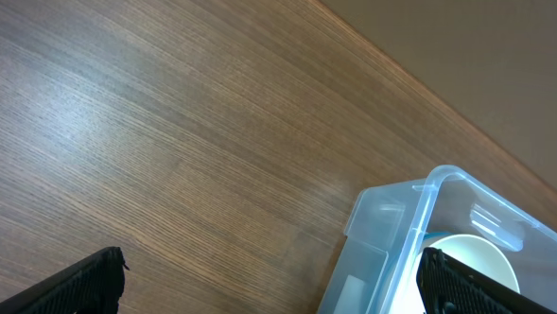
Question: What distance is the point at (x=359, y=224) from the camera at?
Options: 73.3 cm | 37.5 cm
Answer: 37.5 cm

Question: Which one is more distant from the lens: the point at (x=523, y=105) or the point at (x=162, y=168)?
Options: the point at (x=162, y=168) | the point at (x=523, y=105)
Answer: the point at (x=523, y=105)

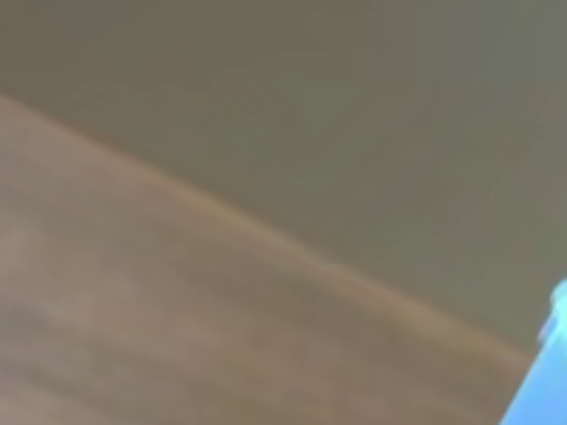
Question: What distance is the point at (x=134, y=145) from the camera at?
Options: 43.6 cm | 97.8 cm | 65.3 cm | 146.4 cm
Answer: 65.3 cm

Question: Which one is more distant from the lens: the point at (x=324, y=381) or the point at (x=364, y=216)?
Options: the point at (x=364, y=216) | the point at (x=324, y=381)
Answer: the point at (x=364, y=216)

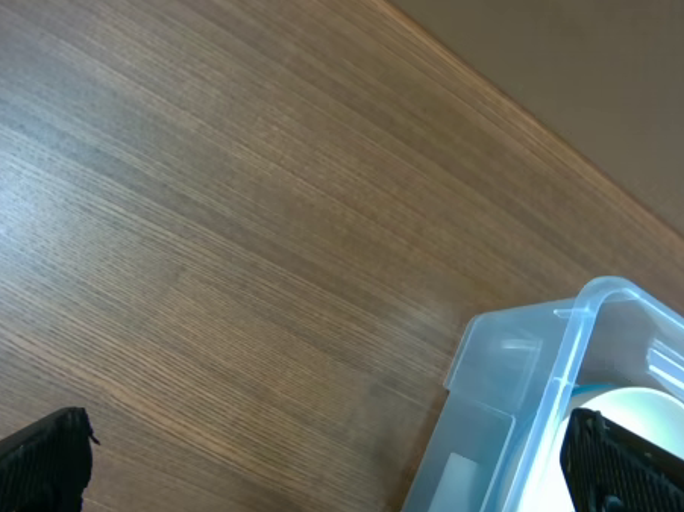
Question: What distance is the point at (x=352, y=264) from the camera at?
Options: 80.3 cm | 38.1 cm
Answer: 38.1 cm

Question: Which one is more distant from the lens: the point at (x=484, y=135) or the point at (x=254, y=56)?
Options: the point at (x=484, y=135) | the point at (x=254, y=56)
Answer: the point at (x=484, y=135)

